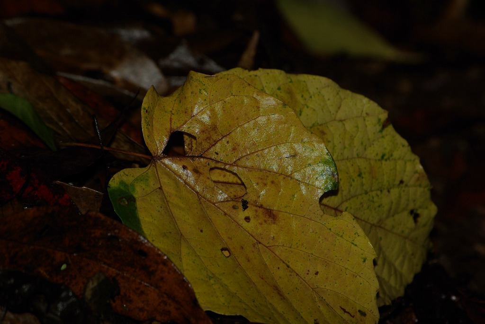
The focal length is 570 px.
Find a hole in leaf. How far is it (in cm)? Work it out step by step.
Pixel: (228, 182)
Edges: (210, 168), (244, 195)
Size in the image = sqrt((244 - 210)**2 + (195 - 168)**2) = 43 px
True size ~ 1.5 cm
Distance = focal length * true size / size in the image = 570 * 1.5 / 43 = 19.9 cm
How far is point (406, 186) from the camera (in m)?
0.228
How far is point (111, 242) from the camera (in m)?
0.182
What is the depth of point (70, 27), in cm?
28.7
